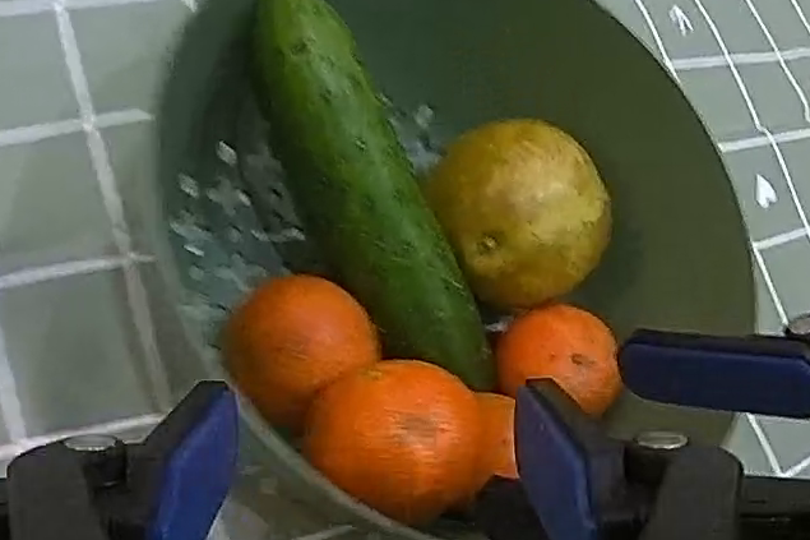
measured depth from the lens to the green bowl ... 0.325 meters
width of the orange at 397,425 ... 0.045 meters
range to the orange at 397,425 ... 0.225 meters
